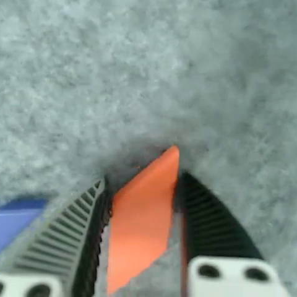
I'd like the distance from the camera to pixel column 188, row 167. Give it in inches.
about 4.5in
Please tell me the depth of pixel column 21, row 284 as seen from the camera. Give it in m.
about 0.068m
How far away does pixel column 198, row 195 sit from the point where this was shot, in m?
about 0.106m
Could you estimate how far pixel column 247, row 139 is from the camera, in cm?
about 11.3cm
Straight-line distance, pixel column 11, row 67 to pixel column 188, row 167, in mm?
about 73mm
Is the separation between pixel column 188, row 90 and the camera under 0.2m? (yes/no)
yes
